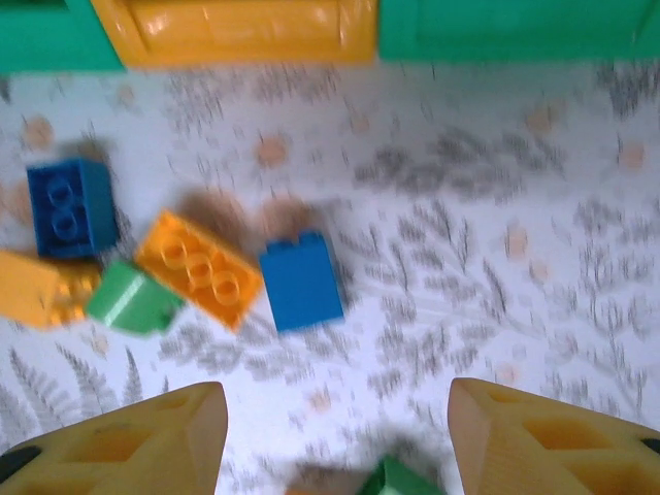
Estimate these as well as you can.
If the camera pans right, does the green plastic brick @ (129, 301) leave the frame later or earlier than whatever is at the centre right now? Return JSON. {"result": "earlier"}
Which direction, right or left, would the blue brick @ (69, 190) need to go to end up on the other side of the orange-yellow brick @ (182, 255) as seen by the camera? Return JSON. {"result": "right"}
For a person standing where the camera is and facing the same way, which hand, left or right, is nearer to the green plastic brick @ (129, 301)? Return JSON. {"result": "left"}
